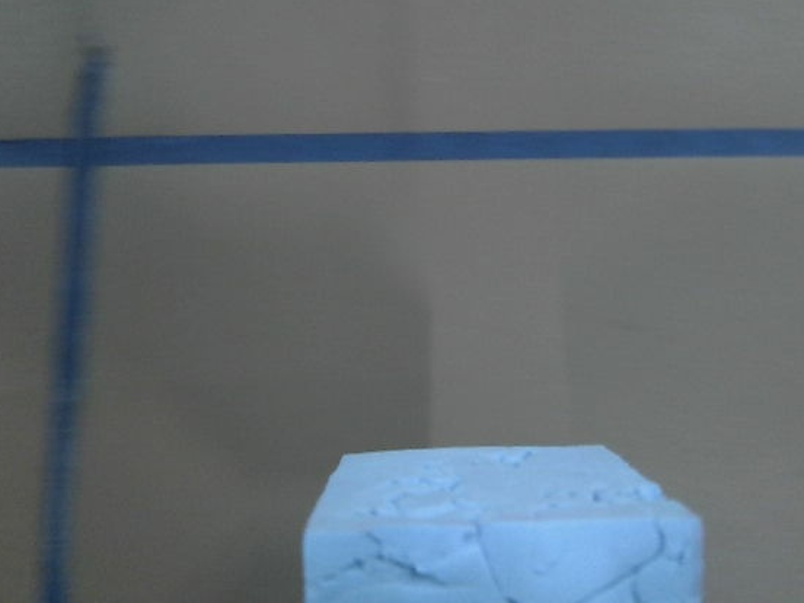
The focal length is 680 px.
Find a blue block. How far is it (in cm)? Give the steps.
Position in the image: (453, 530)
Edge pixels: (305, 530), (702, 530)
Apparent size = 702 - 305 = 397 px
Real size: about 7.7 cm
Distance from the camera = focal length * real size / apparent size = 680 * 7.7 / 397 = 13.2 cm
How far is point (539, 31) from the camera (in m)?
0.235
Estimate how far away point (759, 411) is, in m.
0.233
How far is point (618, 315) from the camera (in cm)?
23.2
